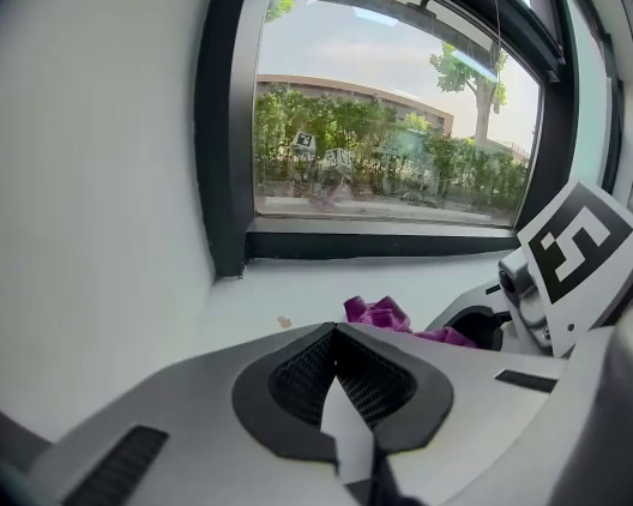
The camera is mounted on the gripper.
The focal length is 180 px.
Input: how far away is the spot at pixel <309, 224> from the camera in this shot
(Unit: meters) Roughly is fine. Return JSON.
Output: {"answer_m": 0.33}
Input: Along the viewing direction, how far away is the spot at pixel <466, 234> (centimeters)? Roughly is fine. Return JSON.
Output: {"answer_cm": 35}
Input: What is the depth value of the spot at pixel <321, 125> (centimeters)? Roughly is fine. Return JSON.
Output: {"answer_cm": 30}
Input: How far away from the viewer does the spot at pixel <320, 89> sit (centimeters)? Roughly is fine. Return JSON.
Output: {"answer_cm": 26}
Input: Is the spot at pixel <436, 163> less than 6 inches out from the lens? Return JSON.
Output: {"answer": false}
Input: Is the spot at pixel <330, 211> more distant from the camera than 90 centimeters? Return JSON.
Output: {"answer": false}
